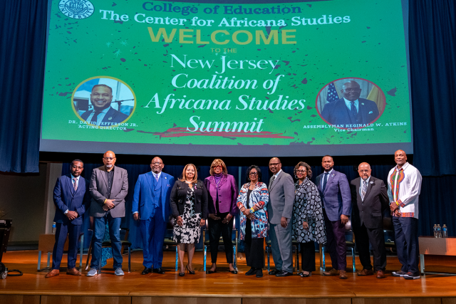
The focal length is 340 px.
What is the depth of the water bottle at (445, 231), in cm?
429.7
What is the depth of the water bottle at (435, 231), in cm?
425.4
